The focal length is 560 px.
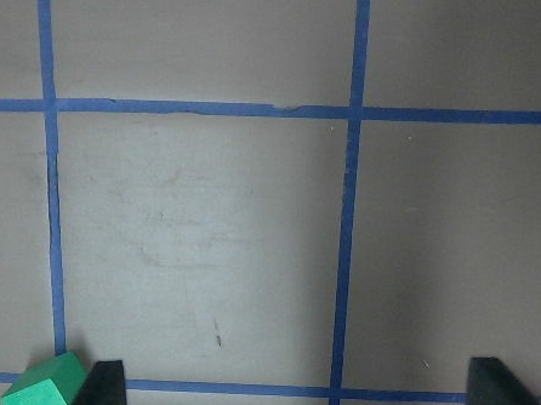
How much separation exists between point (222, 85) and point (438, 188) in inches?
7.45

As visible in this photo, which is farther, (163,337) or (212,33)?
(163,337)

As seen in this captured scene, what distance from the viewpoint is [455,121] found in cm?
44.8

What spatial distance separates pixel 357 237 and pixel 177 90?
18.5 centimetres

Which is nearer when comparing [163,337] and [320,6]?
[320,6]

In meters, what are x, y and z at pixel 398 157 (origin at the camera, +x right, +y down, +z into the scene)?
(0.101, -0.036, 0.450)

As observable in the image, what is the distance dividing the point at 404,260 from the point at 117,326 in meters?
0.246

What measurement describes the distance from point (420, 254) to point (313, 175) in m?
0.108

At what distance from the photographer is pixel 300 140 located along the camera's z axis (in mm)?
448

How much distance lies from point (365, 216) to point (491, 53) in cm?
15.6

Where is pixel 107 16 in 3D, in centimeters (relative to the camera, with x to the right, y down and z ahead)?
(-12.6, -14.3, 43.6)

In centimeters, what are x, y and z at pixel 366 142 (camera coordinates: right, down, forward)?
(7.6, -4.7, 44.8)

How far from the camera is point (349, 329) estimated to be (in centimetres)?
46.6

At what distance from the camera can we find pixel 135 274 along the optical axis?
0.460 meters

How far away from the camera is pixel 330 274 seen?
460 millimetres

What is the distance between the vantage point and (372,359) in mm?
469

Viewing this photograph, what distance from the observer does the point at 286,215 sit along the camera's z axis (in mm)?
455

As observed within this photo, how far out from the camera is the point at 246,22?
0.438 m

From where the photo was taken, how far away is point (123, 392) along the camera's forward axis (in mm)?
131

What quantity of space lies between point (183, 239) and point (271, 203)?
78 millimetres
